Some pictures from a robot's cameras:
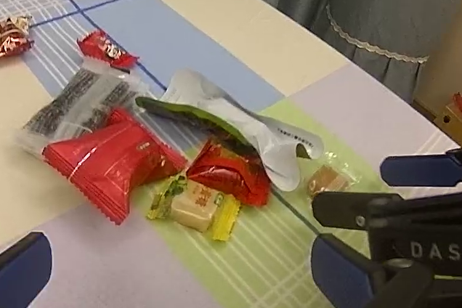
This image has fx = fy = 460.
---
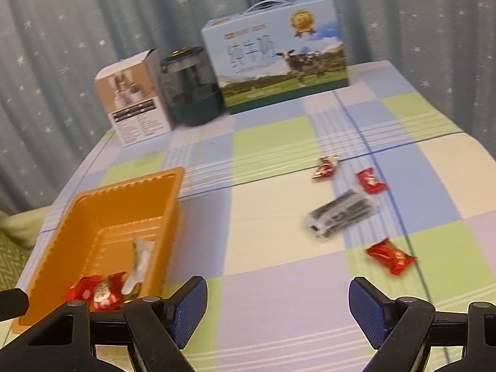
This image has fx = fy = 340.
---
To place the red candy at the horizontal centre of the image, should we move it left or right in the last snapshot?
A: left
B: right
A: left
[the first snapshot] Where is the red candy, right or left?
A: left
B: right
A: left
